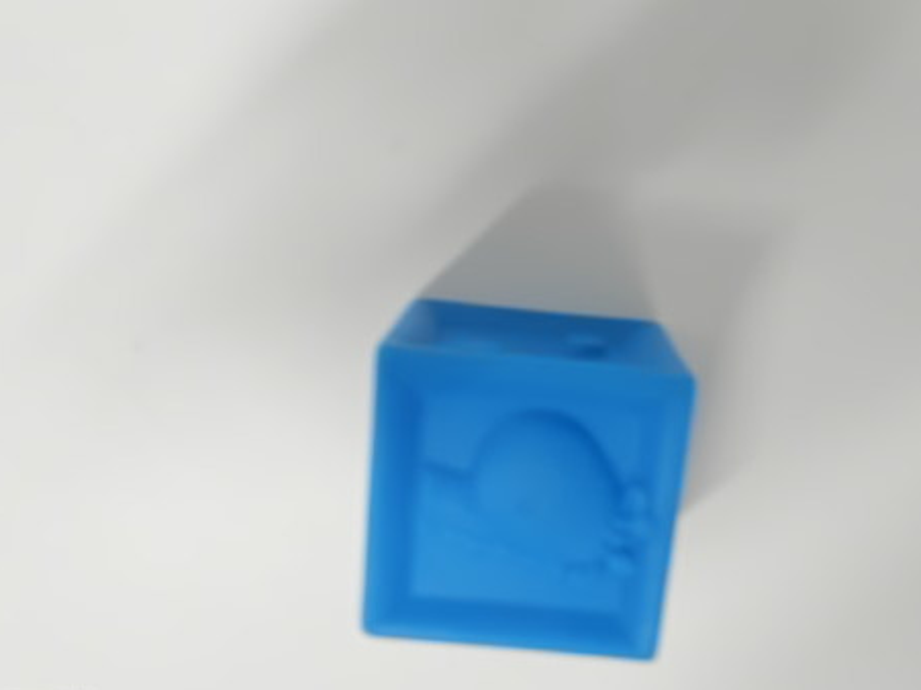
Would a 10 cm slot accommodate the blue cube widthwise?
yes
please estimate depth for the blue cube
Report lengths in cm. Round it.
about 17 cm
